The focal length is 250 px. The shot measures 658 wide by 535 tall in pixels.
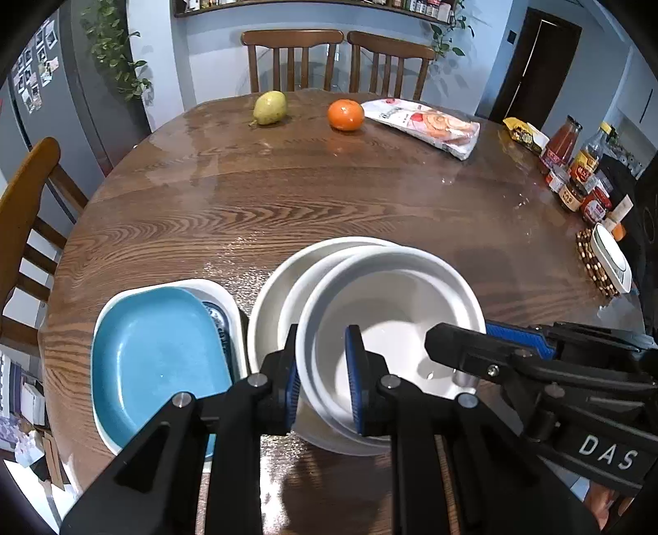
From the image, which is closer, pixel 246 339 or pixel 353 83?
pixel 246 339

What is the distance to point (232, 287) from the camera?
21.4 centimetres

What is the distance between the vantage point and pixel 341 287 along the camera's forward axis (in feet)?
0.361

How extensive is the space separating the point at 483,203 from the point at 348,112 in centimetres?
24.7

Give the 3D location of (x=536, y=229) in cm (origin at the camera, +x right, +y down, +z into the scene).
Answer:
(33.9, -6.6, 30.9)

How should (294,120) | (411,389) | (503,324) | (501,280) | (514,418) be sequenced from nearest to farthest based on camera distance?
(411,389)
(503,324)
(514,418)
(501,280)
(294,120)

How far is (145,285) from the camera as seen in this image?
20.3 cm

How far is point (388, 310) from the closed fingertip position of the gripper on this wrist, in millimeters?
34

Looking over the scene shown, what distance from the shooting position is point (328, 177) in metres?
0.303

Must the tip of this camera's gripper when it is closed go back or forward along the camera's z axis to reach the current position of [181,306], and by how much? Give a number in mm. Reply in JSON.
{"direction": "forward", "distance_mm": 37}

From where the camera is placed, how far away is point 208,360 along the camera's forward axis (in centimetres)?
15.7

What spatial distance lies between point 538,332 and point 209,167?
38.4 cm

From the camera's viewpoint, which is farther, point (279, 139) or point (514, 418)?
point (279, 139)

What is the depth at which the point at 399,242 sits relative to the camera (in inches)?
10.15

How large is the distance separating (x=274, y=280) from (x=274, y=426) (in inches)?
3.94

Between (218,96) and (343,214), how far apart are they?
52.54 inches

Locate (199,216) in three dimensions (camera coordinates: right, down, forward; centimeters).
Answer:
(-14.8, -6.0, 25.4)

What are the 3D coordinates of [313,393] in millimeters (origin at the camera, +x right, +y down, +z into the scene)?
(-6, 45, 83)

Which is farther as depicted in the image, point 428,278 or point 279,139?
point 279,139

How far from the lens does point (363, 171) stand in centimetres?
31.7

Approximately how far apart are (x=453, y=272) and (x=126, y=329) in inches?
9.60

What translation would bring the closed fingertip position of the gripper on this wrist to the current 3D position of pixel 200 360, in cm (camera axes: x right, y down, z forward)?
(-9.5, 3.1, 2.7)

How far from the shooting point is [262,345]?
0.449 feet

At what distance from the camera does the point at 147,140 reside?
35.3cm

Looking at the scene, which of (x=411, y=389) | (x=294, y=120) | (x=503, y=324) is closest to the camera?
(x=411, y=389)

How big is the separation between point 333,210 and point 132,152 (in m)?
0.420

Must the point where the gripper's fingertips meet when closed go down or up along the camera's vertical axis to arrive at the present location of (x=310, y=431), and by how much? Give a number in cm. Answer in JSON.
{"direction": "down", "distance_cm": 5.2}
